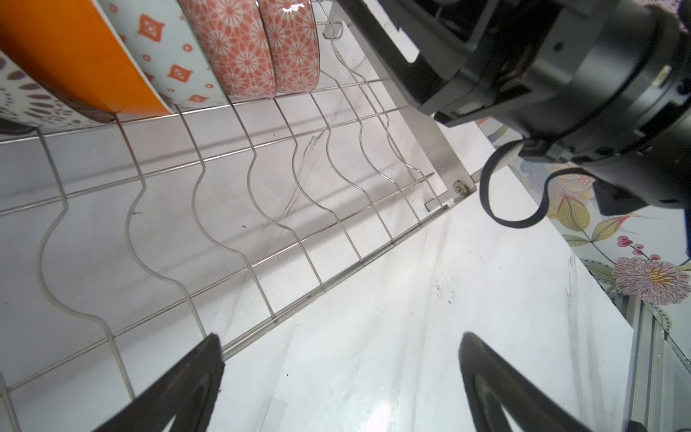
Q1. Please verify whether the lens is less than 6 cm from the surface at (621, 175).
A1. No

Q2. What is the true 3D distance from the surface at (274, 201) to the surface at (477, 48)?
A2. Around 0.187 m

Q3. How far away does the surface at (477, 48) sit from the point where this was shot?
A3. Around 0.095 m

